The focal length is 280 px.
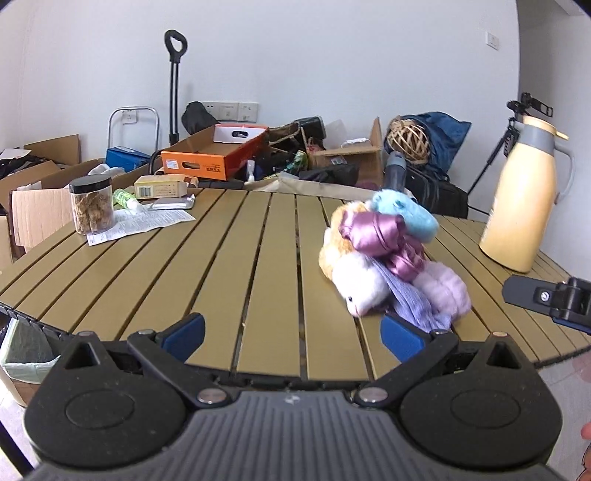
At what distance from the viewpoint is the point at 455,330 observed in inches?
10.88

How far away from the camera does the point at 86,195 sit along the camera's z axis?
373mm

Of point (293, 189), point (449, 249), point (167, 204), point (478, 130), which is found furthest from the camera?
point (478, 130)

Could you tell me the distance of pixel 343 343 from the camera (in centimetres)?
25.5

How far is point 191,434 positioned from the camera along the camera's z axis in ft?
0.147

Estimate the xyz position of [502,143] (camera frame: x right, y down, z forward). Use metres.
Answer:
(0.937, -0.469, 0.910)

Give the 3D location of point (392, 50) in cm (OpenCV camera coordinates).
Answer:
(45.1, -90.0, 96.5)

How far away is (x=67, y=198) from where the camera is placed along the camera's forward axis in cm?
60.8

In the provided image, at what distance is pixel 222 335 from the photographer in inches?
9.79

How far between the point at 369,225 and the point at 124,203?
499mm

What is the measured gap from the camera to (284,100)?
1.081 meters

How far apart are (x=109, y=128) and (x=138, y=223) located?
1.026 m

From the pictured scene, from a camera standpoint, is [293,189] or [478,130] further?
[478,130]

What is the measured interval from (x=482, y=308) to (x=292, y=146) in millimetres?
892

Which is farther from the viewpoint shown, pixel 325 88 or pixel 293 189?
pixel 325 88

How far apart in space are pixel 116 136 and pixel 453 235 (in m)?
1.464

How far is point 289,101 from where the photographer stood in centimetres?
108.3

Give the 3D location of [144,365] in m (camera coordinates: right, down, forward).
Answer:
(-0.047, 0.037, 0.072)

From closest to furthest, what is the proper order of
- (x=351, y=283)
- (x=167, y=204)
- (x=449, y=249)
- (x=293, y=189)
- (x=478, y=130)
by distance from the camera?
1. (x=351, y=283)
2. (x=449, y=249)
3. (x=167, y=204)
4. (x=293, y=189)
5. (x=478, y=130)

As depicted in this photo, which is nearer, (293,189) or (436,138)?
(293,189)

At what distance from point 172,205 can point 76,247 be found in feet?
0.742

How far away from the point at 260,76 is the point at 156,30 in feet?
1.983

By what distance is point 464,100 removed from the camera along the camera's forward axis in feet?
3.421
